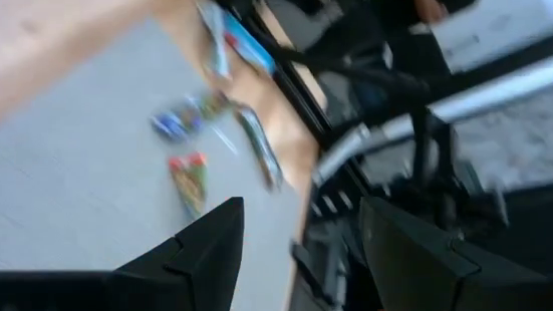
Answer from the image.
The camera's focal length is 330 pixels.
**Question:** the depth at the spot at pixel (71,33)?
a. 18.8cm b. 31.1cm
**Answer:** b.

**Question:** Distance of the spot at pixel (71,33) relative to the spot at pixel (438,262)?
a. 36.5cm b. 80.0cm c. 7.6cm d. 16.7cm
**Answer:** a.

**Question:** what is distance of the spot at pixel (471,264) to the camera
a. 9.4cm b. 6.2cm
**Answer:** b.

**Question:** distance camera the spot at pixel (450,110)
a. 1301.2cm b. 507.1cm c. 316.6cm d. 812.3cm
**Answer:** c.

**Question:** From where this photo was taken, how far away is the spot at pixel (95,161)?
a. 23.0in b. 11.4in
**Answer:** b.

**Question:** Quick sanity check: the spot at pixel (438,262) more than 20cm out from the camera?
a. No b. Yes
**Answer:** a.

